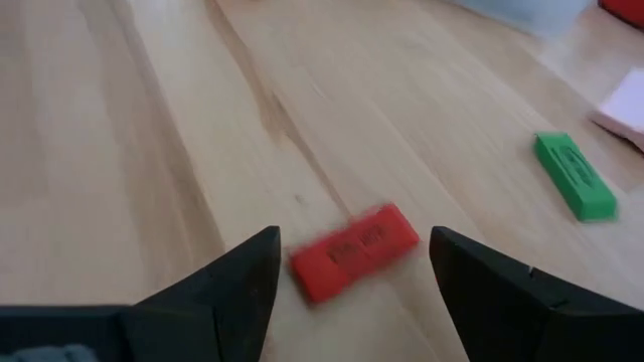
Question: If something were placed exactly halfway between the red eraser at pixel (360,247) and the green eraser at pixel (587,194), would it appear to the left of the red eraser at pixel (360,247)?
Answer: No.

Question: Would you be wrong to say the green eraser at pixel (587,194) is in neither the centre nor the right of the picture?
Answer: Yes.

